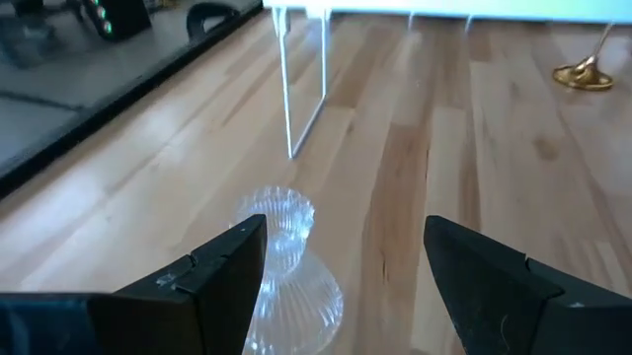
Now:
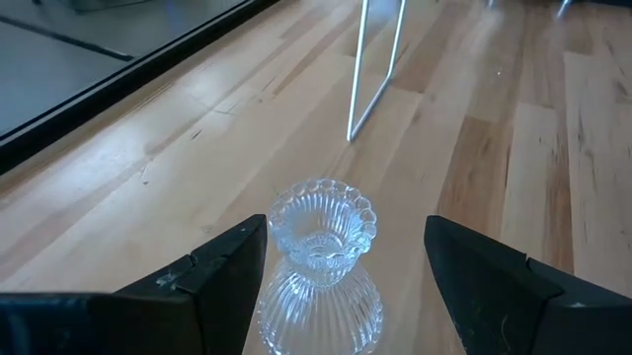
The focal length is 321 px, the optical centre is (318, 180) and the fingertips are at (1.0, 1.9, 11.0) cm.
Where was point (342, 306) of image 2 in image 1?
[301, 292]
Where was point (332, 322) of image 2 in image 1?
[295, 309]
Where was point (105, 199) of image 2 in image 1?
[71, 236]
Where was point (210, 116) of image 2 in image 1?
[166, 151]
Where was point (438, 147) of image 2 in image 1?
[370, 152]
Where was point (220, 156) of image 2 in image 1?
[177, 185]
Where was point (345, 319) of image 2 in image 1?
[306, 305]
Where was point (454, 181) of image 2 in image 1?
[384, 178]
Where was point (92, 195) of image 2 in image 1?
[59, 234]
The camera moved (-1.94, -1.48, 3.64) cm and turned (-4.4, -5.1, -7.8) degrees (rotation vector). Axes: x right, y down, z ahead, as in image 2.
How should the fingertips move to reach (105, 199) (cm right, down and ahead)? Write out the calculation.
In image 1: (71, 236)
Lens distortion: small
With the camera's turn undone = (71, 236) rotated by (4.4, 5.1, 7.8) degrees = (112, 179)
Parallax in y = 179 - 199 = -20 px
Pixels from centre = 179 - 180 = -1 px
Depth = (focal length * move down - pixels from centre * move ahead) / parallax = (321 * (-1.48) - (-1) * 3.64) / (-20) = (-475.08 - (-3.64)) / (-20) = -471.44 / (-20) = 23.6 cm
Right of the camera ≈ -15.9 cm
Down from the camera ≈ 1.4 cm
Offset = (right, down, depth) - fingertips = (-15.9, 1.4, 23.6) - (1.0, 1.9, 11.0) = (-16.9, -0.5, 12.6) cm
If I closed now, would that point be between the fingertips? no
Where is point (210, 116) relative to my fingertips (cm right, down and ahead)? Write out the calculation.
In image 1: (166, 151)
Lens distortion: small
With the camera's turn undone = (166, 151) rotated by (4.4, 5.1, 7.8) degrees = (205, 109)
Parallax in y = 109 - 116 = -7 px, too small to triangulate
Depth by eye ≈ 31.6 cm
Right of the camera = (x - centre x) * depth / focal length = (210 - 318) * 31.6 / 321 = -10.6 cm
Down from the camera = (y - centre y) * depth / focal length = (116 - 180) * 31.6 / 321 = -6.3 cm
Offset = (right, down, depth) - fingertips = (-10.6, -6.3, 31.6) - (1.0, 1.9, 11.0) = (-11.6, -8.2, 20.6) cm
If I closed now, would that point be between the fingertips? no
